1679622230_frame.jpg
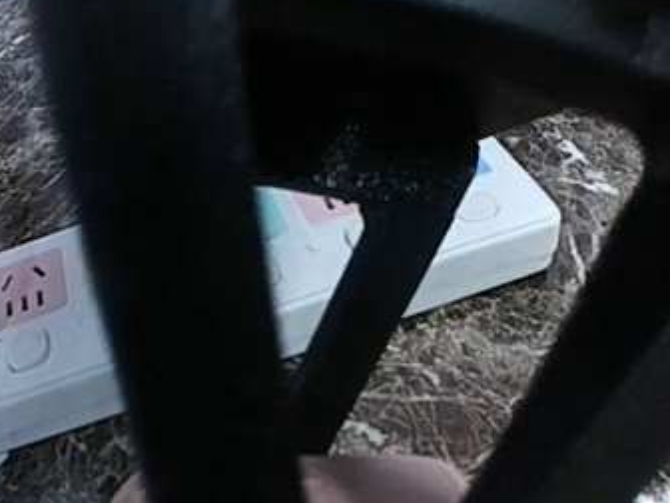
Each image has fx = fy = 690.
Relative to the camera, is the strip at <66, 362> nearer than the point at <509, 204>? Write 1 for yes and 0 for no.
1

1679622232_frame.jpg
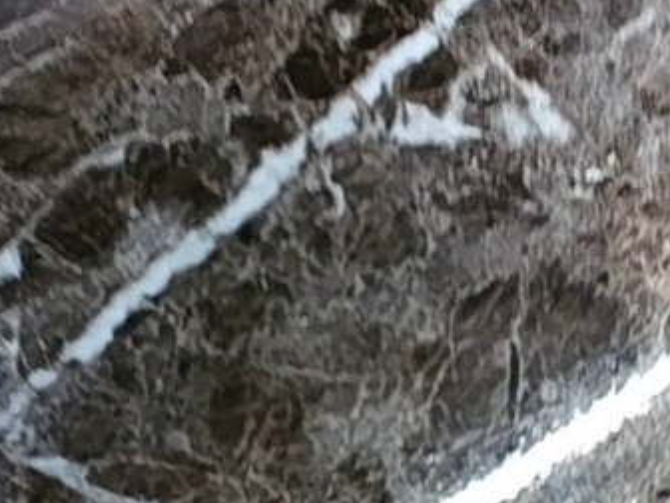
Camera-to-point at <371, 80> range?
That's 6 inches.

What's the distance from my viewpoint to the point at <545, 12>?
The point at <545, 12> sits about 6 inches away.

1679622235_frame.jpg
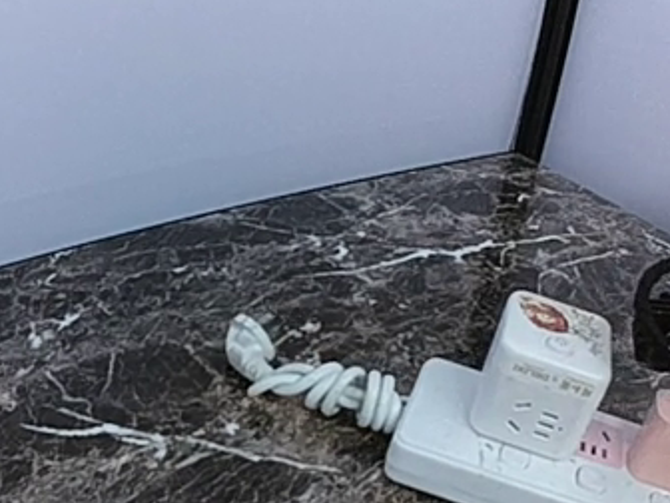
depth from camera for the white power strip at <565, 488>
Somewhere near 12 inches.

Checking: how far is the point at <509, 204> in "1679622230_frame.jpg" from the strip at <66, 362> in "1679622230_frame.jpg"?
About 7 inches, straight-line.

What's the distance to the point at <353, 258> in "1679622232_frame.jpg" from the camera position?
Close to 6 inches.

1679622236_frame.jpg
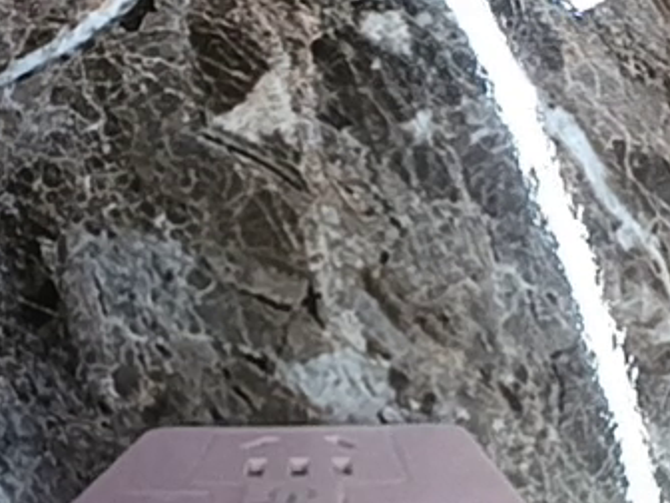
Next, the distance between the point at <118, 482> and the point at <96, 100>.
Best guess: 3 inches.

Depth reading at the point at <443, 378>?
Looks like 5 inches.

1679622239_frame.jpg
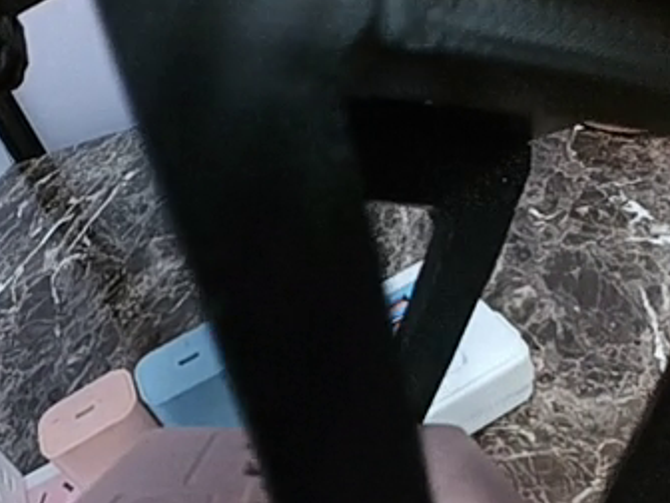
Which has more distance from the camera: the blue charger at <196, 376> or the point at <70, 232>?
I'd go with the point at <70, 232>.

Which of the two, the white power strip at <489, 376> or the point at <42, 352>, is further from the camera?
My answer is the point at <42, 352>.

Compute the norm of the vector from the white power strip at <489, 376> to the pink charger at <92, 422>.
6 inches or so.

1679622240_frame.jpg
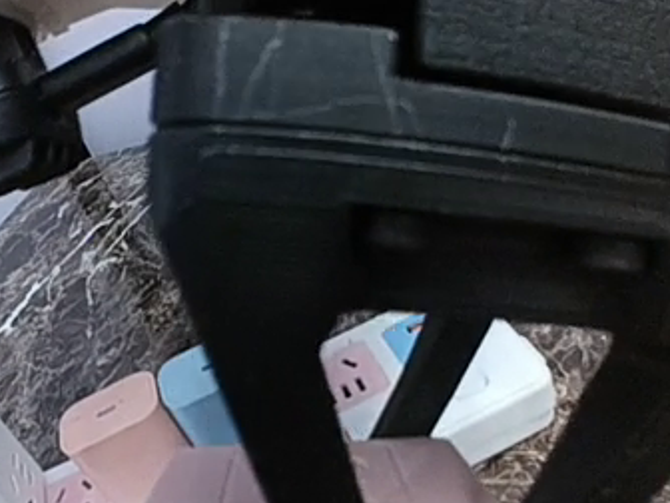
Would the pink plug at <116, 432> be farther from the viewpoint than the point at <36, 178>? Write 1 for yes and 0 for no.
1

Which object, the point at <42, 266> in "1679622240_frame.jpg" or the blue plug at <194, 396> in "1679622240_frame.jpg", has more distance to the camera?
Probably the point at <42, 266> in "1679622240_frame.jpg".

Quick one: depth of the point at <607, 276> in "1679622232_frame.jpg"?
It's roughly 6 inches from the lens.

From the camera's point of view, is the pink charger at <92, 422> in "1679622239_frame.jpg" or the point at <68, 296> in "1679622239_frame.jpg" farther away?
That would be the point at <68, 296> in "1679622239_frame.jpg".

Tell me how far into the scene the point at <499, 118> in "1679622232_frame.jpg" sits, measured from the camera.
6 inches, roughly.

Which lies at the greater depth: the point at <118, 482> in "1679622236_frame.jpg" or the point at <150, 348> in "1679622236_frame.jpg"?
The point at <150, 348> in "1679622236_frame.jpg" is the farther one.

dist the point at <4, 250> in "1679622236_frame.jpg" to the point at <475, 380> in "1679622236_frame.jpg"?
Roughly 4 inches in a straight line.

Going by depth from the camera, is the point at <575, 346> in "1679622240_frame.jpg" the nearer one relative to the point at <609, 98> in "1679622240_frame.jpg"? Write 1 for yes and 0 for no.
0

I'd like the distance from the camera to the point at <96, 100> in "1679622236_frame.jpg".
Maybe 5 inches.

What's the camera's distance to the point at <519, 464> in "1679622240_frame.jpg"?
Its depth is about 10 inches.

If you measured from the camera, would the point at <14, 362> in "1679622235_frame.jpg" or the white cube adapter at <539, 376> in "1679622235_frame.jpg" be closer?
The white cube adapter at <539, 376> in "1679622235_frame.jpg" is closer to the camera.

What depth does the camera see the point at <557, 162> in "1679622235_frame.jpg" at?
It's about 34 inches away.

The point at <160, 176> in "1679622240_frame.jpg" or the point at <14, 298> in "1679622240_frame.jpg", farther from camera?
I'd go with the point at <14, 298> in "1679622240_frame.jpg".

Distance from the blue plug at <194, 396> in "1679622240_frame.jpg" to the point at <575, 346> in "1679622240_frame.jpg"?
Best guess: 7 inches.

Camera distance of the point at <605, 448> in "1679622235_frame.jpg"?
Roughly 13 inches.

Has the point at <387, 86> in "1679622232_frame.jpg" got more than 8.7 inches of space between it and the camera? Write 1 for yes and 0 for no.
0

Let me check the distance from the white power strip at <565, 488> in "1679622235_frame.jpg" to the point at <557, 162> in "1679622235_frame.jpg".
It comes to 25 inches.

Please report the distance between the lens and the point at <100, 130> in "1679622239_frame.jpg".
30 inches, roughly.

